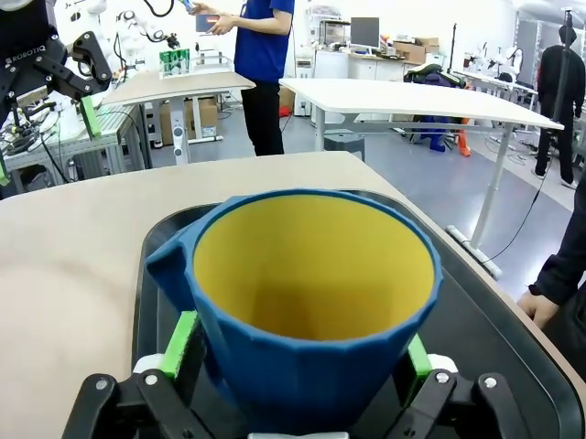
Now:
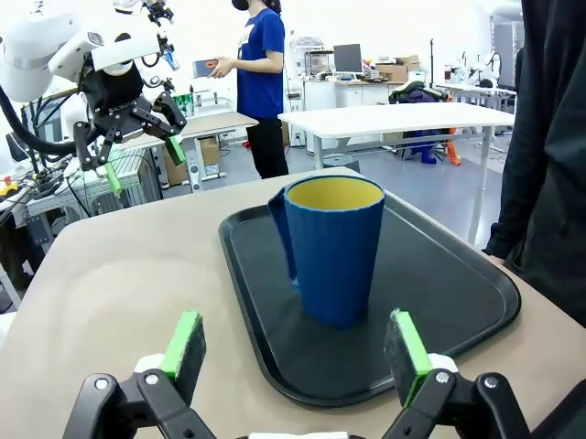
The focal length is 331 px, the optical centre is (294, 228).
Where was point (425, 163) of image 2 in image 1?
[433, 149]
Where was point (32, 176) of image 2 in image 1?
[11, 129]
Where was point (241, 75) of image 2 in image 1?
[241, 34]
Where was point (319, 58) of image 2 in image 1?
[334, 28]
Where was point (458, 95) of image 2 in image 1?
[474, 84]
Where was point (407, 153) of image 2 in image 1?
[416, 137]
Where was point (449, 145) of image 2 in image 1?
[460, 135]
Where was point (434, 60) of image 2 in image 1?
[455, 46]
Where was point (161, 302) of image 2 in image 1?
[45, 351]
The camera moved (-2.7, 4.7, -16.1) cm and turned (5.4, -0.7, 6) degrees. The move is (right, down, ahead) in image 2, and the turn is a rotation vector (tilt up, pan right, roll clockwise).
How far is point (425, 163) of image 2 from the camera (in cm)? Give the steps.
Match in image 1: (433, 149)
Lens distortion: too large to triangulate
Depth ≈ 345.9 cm
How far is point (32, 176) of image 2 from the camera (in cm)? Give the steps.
Match in image 1: (11, 129)
Lens distortion: too large to triangulate
Depth ≈ 143.5 cm
